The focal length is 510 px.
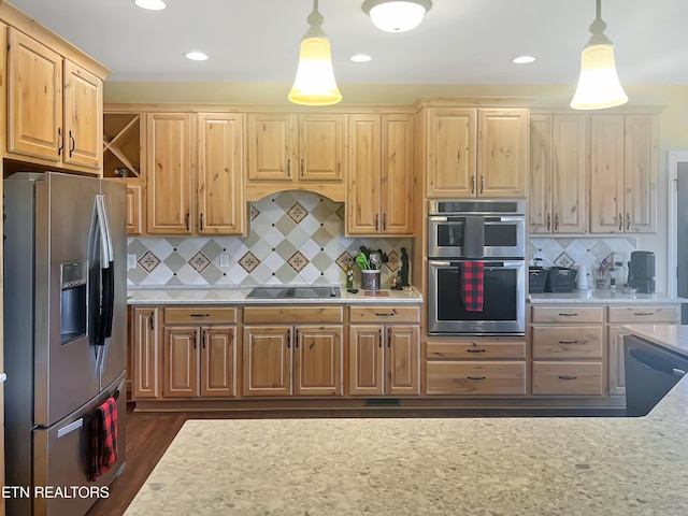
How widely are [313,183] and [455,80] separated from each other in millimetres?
1476

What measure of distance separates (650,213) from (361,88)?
260 cm

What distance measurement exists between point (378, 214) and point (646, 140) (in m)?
2.26

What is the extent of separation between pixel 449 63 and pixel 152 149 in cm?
242

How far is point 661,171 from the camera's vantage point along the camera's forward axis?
4.36 meters

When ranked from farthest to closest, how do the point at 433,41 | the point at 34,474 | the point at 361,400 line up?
the point at 361,400 → the point at 433,41 → the point at 34,474

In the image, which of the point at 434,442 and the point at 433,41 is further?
the point at 433,41

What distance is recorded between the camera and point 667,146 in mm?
4367

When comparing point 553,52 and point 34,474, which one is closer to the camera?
point 34,474

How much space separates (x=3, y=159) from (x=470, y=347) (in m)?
3.18

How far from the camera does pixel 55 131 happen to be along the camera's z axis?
237 centimetres

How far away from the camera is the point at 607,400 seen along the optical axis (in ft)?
13.0

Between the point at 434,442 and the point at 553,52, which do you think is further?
the point at 553,52

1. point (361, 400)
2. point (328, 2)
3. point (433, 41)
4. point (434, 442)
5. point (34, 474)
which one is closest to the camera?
point (434, 442)

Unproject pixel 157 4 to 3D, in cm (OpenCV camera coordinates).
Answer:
(-103, -140, 280)

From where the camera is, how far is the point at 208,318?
3.83 m

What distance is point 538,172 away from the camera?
13.4 feet

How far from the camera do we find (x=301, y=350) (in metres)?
3.85

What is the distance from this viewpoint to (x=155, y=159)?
405 centimetres

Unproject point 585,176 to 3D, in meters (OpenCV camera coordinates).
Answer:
(1.97, -0.66, 4.12)

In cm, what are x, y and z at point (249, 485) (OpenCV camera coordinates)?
(-18, 44, 98)

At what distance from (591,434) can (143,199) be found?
3.69m

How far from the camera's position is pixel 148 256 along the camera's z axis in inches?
172
